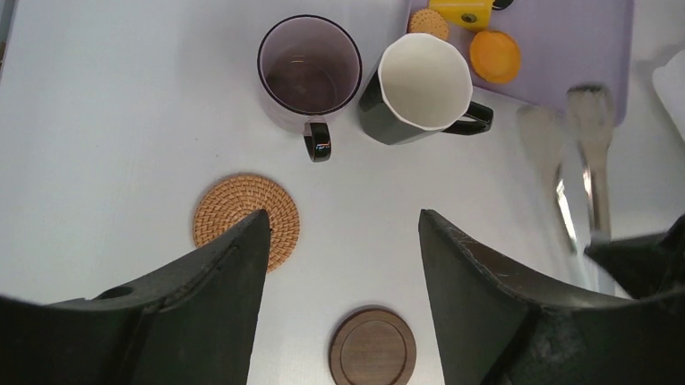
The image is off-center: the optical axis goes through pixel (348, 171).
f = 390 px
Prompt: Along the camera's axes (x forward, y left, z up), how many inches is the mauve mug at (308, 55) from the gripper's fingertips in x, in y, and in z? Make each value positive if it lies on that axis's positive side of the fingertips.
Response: [9.4, 1.5, 5.3]

